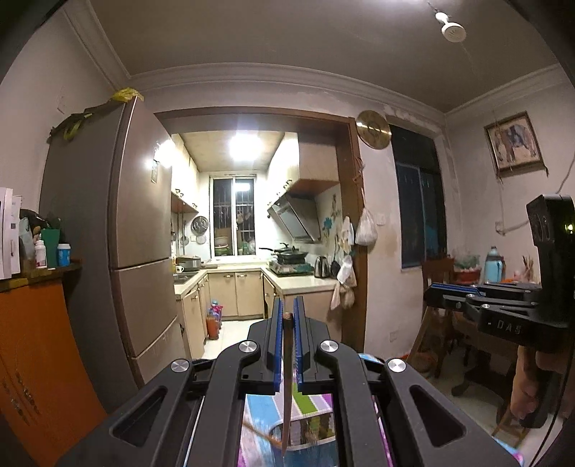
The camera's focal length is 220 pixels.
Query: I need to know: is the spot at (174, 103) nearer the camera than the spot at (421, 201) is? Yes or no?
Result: yes
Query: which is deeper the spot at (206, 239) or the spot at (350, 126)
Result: the spot at (206, 239)
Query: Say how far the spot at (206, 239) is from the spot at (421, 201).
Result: 3.00 metres
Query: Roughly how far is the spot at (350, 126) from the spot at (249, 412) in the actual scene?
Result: 1.83 metres
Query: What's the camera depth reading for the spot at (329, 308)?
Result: 1.78 metres
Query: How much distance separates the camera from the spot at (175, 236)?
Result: 3.04 metres
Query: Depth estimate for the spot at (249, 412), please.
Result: 0.46 metres
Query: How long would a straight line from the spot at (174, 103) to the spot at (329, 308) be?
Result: 2.04 metres
